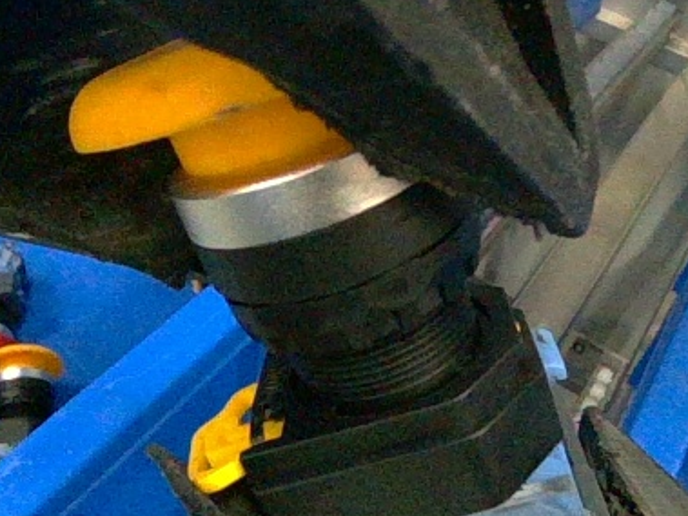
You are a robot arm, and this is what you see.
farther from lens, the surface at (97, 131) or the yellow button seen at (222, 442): yellow button seen at (222, 442)
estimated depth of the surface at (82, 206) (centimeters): 7.9
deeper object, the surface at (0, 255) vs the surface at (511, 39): surface at (0, 255)
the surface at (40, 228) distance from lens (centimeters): 7.5
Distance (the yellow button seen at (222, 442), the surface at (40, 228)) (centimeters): 3.1
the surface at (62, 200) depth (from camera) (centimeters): 7.7
